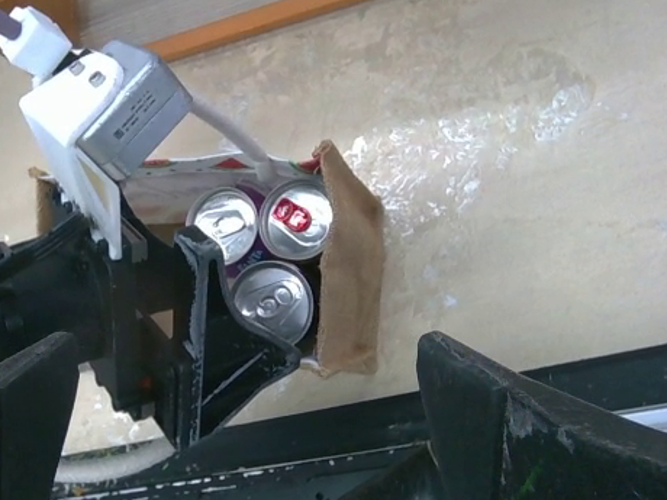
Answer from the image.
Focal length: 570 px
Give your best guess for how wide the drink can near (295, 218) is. 4.6 cm
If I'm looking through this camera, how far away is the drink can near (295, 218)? 34.4 cm
